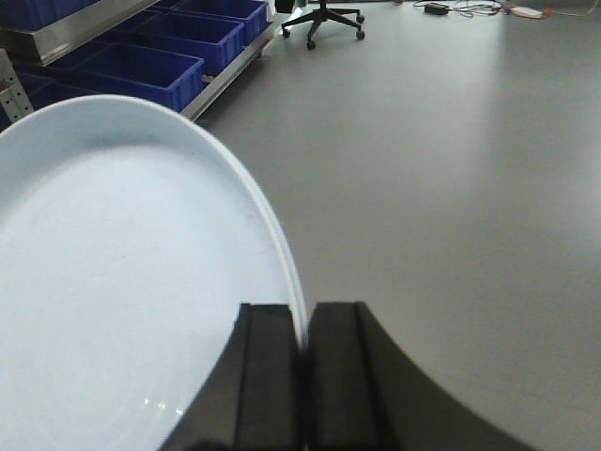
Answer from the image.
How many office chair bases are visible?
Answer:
One office chair base is visible.
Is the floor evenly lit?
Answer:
No, the floor has some brighter, shiny patches of reflected light.
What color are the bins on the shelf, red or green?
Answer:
Blue
distance from camera to point (x=206, y=104)? Reply in plain English.
Answer:
It's 241 centimetres away.
Let me know the depth of the large white plate at (x=122, y=281). Reply in plain English.
Answer:
The large white plate at (x=122, y=281) sits about 17 centimetres away.
Depth reading at point (x=510, y=106)? Reply in plain English.
Answer:
It's 217 centimetres away.
